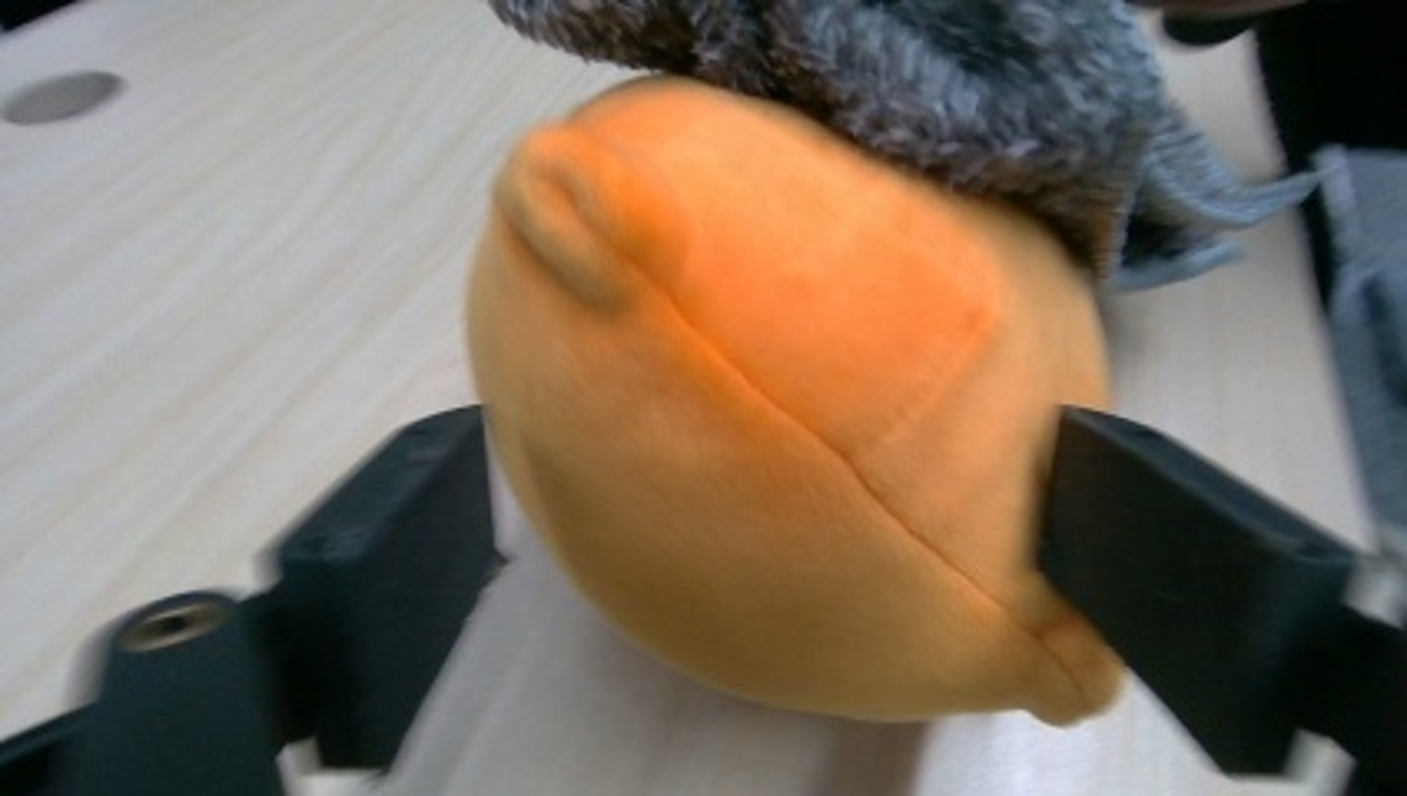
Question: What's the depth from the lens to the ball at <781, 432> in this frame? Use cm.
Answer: 9.2 cm

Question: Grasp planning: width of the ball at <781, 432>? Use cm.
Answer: 8.9 cm

